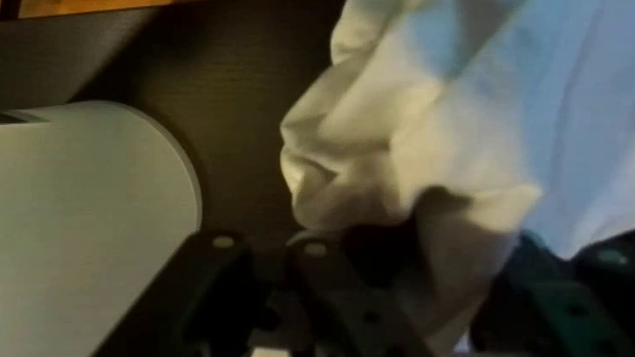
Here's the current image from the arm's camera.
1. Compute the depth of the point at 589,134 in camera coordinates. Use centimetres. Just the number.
14.0
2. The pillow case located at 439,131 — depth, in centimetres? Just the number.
12.6
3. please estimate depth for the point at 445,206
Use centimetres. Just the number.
13.1
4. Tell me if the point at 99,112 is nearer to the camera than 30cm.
no
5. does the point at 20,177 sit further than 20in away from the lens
no
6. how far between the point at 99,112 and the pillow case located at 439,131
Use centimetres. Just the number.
35.8
